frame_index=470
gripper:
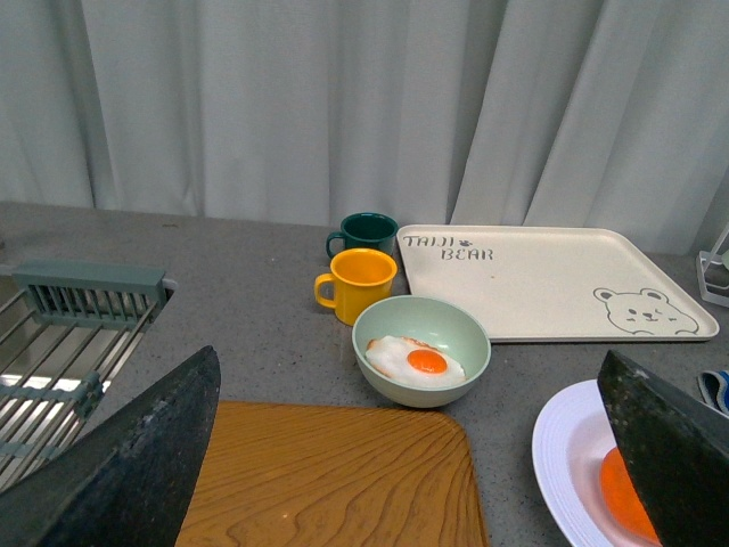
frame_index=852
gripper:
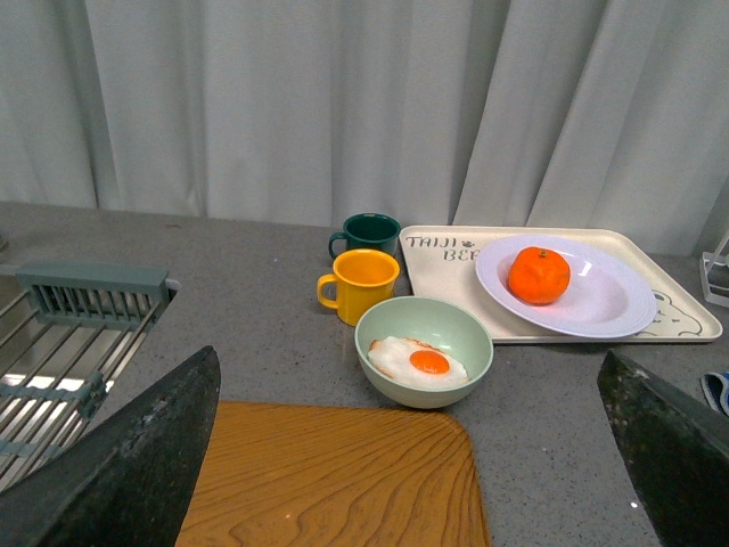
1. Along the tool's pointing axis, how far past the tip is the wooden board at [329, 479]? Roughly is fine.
Roughly 16 cm.
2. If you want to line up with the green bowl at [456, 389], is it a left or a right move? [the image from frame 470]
Right for the green bowl at [456, 389].
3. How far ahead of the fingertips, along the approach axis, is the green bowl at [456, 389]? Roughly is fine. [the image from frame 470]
I'd say 22 cm.
